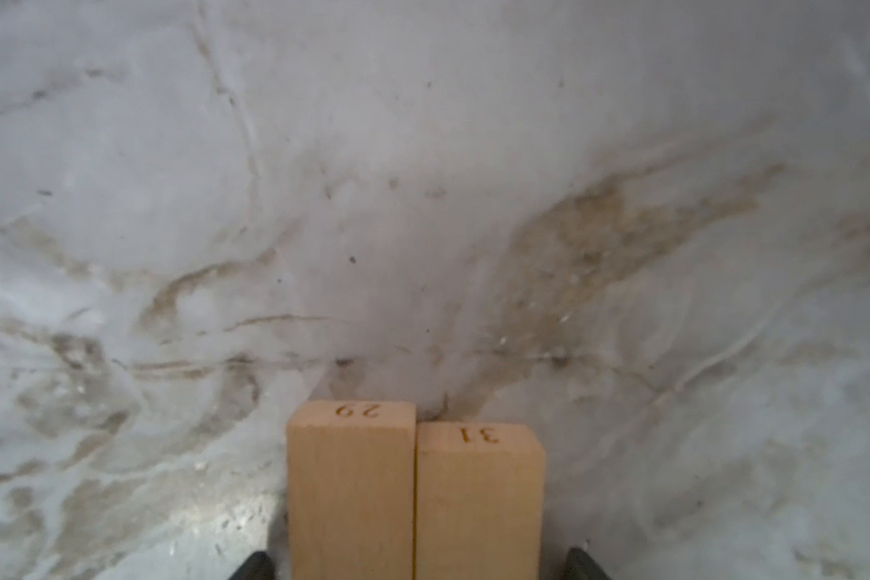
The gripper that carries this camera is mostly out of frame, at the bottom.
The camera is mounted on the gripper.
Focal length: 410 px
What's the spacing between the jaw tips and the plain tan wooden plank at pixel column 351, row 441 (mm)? The gap between the jaw tips and the plain tan wooden plank at pixel column 351, row 441 is about 38 mm.
